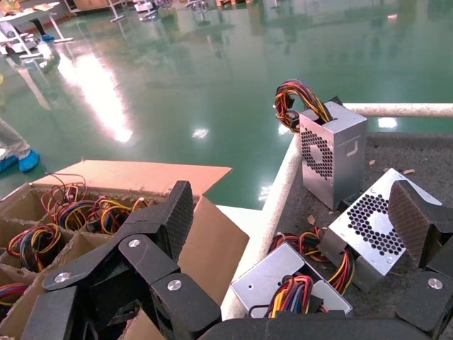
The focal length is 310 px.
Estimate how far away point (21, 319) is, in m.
0.405
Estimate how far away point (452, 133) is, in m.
0.655
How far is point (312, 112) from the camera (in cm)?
50.5
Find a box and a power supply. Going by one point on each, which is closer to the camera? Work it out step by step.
Box: at (124, 180), depth ≈ 58.6 cm
Power supply: at (333, 141), depth ≈ 45.3 cm
Comparison: 45.3 < 58.6
Answer: power supply
